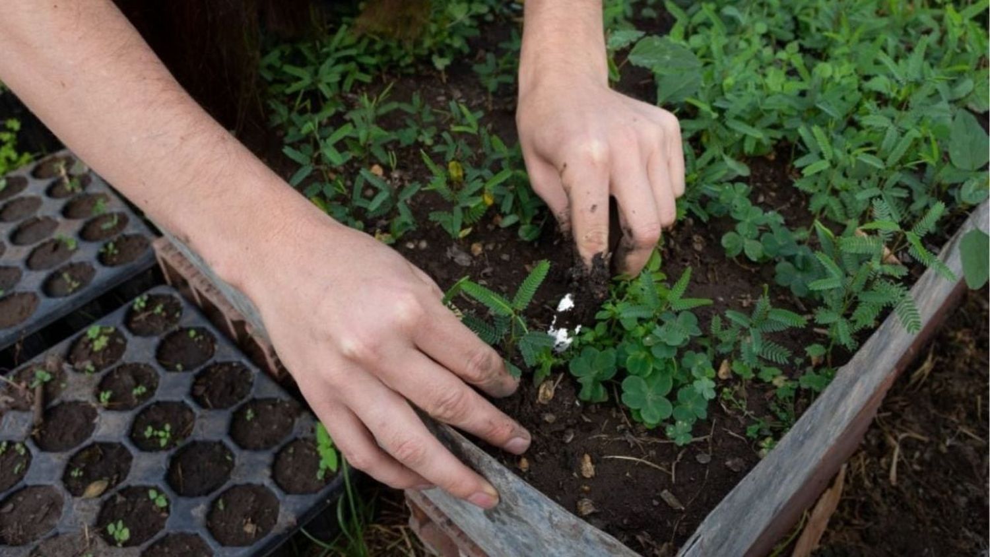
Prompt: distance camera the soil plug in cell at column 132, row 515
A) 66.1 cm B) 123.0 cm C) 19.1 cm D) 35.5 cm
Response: A

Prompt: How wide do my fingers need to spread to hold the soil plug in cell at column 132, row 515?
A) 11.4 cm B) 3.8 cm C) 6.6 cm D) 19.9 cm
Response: B

